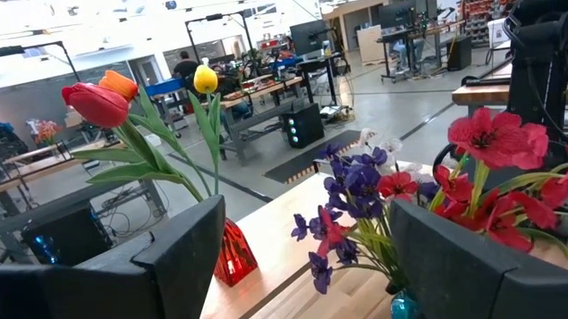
For my depth test, please say which of the spot at pixel [473, 52] and the spot at pixel [424, 283] is the farther object.
The spot at pixel [473, 52]
Between the spot at pixel [114, 292] and the spot at pixel [19, 92], what's closest to the camera?
The spot at pixel [114, 292]
Q: distance between the spot at pixel [424, 283] and the spot at pixel [14, 161]?
Approx. 10.9 feet
